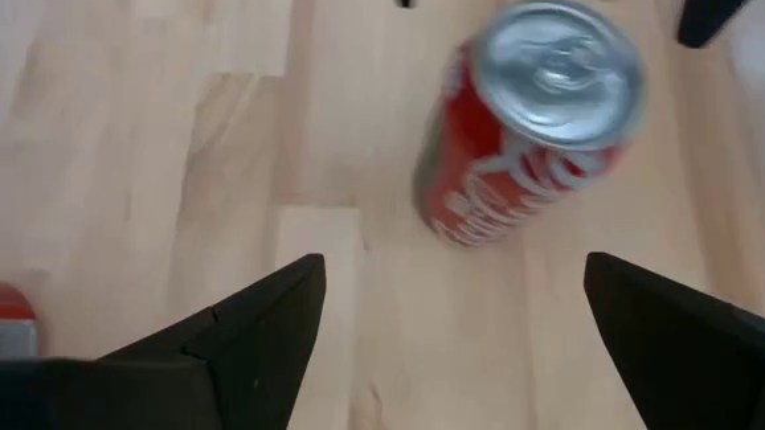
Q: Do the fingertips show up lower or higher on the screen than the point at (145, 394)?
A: Higher.
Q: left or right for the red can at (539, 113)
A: Right.
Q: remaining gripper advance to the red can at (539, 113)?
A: 1.1 in.
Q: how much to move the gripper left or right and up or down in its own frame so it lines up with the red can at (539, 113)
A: Right: 0.9 in, up: 1.4 in.
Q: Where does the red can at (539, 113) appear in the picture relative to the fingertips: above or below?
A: Above.
